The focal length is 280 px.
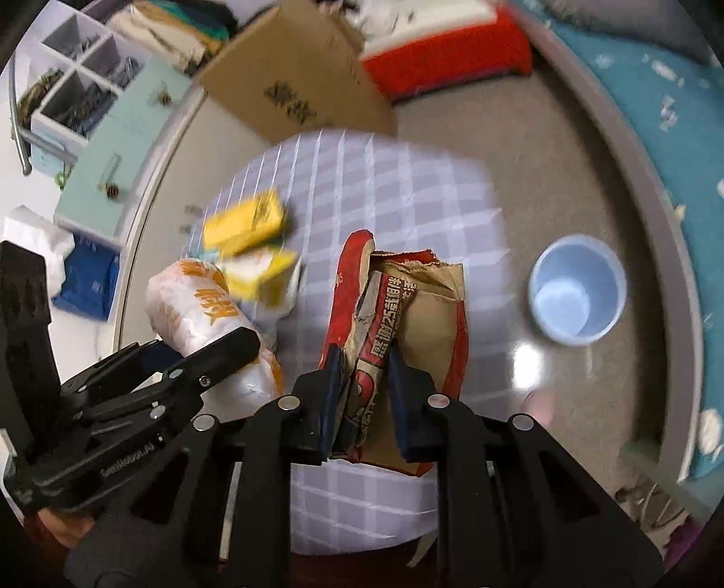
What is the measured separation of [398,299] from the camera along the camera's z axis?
122mm

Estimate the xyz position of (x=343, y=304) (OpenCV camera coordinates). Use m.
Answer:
(-0.010, 0.012, 0.130)

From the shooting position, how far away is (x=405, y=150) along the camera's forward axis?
10.47 inches

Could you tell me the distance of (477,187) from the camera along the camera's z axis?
0.220m

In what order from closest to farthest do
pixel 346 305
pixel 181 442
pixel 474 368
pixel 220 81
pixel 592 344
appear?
1. pixel 181 442
2. pixel 346 305
3. pixel 474 368
4. pixel 592 344
5. pixel 220 81

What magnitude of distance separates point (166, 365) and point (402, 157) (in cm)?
27.2

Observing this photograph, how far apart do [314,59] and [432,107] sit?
69.4 cm

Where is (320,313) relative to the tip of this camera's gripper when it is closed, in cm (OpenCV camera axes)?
(-4.2, -0.4, 12.8)

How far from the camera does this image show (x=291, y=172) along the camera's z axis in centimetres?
34.8

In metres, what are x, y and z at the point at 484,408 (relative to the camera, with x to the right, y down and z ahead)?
(0.084, 0.091, 0.167)

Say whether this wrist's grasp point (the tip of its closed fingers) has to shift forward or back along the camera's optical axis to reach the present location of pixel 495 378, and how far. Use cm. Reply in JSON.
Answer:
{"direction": "forward", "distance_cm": 4.1}

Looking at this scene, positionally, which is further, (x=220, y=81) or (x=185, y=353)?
(x=220, y=81)

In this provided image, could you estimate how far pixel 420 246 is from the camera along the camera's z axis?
8.89 inches

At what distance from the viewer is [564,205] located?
2.517 feet

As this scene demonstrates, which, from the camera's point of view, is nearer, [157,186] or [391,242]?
[391,242]

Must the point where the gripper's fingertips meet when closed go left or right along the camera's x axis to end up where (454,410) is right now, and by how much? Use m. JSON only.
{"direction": "right", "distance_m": 0.026}

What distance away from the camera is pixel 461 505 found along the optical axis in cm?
4.1

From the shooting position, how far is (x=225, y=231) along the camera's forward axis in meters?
0.268

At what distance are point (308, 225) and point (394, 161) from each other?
0.377 ft

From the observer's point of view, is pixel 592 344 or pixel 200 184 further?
pixel 200 184

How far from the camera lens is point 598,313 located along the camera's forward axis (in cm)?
54.1

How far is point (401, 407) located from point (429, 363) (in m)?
0.041

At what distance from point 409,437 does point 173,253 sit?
33.99 inches

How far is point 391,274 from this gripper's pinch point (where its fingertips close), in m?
0.040

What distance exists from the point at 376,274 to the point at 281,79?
3.210ft

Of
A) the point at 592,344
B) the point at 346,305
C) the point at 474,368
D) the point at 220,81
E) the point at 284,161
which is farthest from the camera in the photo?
the point at 220,81

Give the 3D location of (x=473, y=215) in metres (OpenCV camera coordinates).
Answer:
(0.088, -0.051, 0.210)
